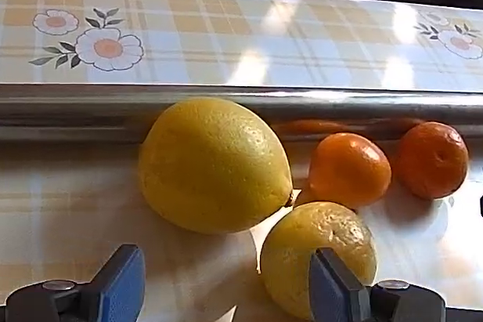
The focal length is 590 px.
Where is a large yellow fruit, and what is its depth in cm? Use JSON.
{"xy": [215, 171], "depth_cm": 22.0}
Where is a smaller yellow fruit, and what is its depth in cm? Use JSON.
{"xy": [319, 225], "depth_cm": 21.3}
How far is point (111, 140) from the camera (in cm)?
26.6
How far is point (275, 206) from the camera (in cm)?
23.3
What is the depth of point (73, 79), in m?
0.304
